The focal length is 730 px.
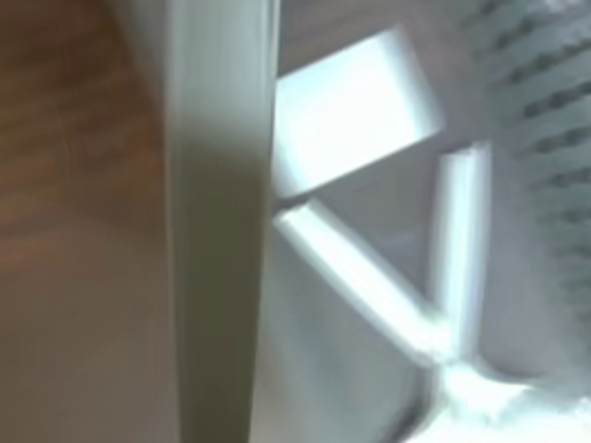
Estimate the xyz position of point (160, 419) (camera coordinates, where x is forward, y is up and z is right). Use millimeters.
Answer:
(288, -81, -56)

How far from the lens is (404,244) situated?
30.0 centimetres

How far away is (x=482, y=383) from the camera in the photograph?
30.3cm

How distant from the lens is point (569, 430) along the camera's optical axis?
30.6 cm

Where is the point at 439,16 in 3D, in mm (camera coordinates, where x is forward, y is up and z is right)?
(301, 80, 55)

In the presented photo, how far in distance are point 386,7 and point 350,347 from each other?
0.14 meters

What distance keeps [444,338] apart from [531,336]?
36 millimetres

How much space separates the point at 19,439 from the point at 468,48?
23.8cm

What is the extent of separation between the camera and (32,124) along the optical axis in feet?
0.93

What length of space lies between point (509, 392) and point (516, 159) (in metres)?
0.09

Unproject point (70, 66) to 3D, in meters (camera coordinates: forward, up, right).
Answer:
(0.286, 0.062, -0.090)

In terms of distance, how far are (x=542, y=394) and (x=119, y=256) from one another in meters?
0.18

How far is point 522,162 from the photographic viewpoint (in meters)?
0.29

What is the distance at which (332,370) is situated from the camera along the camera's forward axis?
11.70 inches

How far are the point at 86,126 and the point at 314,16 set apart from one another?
0.10 meters

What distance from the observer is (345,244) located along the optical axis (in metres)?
0.30

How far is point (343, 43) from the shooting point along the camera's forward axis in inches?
11.74

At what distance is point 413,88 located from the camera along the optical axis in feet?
0.99
